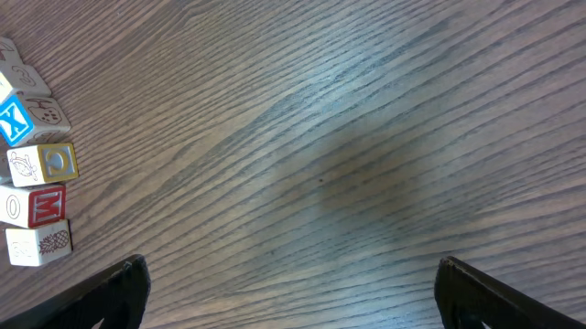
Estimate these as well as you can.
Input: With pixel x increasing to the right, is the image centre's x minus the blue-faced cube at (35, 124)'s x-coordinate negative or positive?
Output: Positive.
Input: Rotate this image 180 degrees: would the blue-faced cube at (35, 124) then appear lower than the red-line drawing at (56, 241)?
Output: Yes.
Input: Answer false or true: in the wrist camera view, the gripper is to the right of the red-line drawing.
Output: True.
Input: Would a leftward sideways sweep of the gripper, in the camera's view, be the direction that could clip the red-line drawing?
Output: Yes.
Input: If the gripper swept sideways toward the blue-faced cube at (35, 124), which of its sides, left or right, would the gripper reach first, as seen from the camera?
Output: Right.
